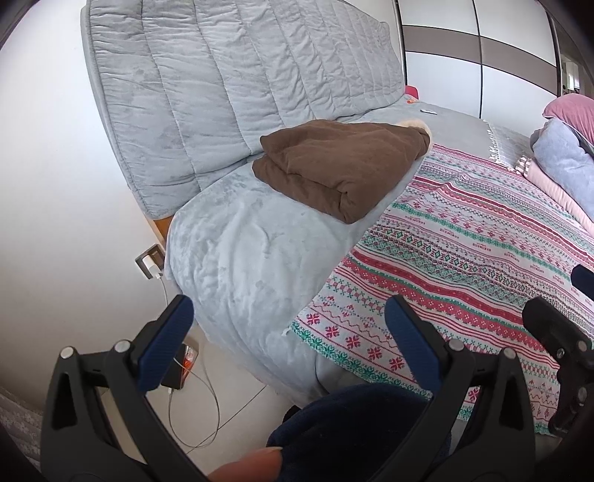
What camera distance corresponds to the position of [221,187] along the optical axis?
1.440 feet

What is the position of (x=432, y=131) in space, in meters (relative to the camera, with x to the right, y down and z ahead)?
(0.577, -0.422, 0.723)

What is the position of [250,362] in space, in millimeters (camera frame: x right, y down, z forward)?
(-67, 212, 334)

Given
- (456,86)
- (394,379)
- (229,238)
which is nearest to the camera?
(394,379)

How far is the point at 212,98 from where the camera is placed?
0.387 meters

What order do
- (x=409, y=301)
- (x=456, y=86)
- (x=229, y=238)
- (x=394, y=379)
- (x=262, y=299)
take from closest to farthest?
(x=394, y=379)
(x=409, y=301)
(x=262, y=299)
(x=229, y=238)
(x=456, y=86)

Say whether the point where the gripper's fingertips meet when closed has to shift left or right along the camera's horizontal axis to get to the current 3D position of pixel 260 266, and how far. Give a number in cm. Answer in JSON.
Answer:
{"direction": "left", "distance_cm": 4.3}

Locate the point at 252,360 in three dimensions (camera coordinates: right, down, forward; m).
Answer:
(-0.059, 0.194, 0.313)

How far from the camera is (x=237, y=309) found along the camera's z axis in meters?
0.290

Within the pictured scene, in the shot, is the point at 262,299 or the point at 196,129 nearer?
the point at 262,299

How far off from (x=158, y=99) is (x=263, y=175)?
26.1 cm

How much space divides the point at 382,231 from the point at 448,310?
5.86 inches

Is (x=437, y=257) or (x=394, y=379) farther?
(x=437, y=257)

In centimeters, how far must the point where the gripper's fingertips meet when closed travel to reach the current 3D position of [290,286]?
15.6

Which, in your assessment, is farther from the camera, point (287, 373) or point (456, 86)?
point (456, 86)

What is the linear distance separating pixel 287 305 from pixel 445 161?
50.5cm

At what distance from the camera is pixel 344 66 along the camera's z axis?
0.706 m

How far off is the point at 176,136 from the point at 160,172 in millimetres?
75

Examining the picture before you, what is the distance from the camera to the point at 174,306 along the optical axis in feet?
0.283

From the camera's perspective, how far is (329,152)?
0.360 m

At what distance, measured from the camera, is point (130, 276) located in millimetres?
569

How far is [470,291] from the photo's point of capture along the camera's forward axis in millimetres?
206

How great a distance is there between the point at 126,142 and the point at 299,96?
46.4cm

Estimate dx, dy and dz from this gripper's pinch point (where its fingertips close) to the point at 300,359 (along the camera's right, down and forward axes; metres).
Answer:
(0.012, 0.105, 0.100)

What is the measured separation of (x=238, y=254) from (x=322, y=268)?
12.7cm

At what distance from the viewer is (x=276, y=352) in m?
0.250

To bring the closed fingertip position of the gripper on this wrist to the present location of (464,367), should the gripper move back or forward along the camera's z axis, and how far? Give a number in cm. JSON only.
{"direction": "back", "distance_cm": 8.5}
